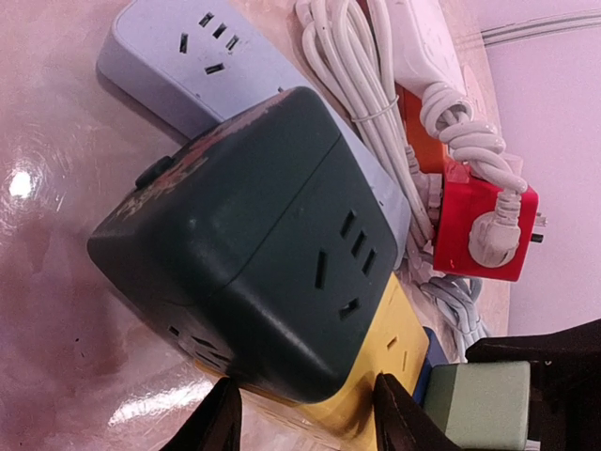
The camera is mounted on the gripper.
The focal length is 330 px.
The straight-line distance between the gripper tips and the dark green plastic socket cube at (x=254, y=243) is 6.4 centimetres.
